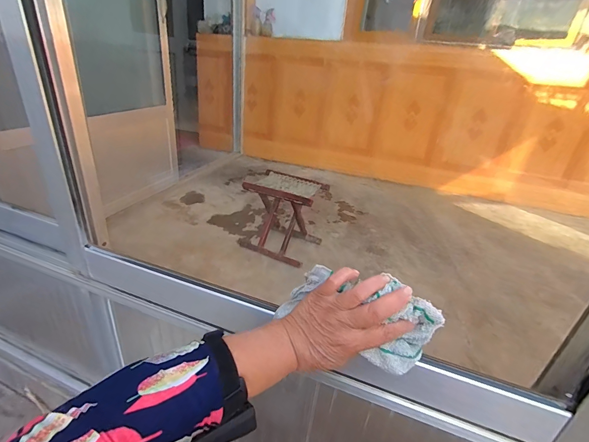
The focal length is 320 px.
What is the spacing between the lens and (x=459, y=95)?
195.7 cm

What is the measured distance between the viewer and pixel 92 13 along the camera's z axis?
4.031ft

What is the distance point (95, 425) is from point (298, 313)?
216mm

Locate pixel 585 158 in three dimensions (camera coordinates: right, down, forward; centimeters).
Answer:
(169.5, -36.2, 191.1)

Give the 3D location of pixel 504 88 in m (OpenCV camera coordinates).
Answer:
(1.198, -0.759, 1.849)

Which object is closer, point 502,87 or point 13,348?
point 13,348

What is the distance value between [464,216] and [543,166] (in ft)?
2.122

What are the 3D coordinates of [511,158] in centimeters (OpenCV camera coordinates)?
(131.8, -38.1, 197.8)

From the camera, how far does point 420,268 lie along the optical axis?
141.8 centimetres

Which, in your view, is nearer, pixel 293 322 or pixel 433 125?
pixel 293 322

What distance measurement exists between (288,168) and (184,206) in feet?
3.245

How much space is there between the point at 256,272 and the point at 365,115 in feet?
4.932

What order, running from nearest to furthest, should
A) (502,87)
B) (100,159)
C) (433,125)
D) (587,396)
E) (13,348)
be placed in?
1. (587,396)
2. (13,348)
3. (100,159)
4. (502,87)
5. (433,125)

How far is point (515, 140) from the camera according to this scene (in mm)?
1938

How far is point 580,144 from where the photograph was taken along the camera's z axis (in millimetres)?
1900

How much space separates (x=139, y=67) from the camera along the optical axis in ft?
4.877

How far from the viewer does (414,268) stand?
1.415 metres

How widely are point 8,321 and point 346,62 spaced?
7.540 feet

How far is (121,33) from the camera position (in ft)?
4.471

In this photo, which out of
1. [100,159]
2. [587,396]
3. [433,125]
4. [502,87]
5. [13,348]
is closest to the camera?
[587,396]

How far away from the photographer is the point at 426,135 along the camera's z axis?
212.7 centimetres

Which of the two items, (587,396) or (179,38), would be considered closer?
(587,396)

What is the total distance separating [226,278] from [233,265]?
0.263ft
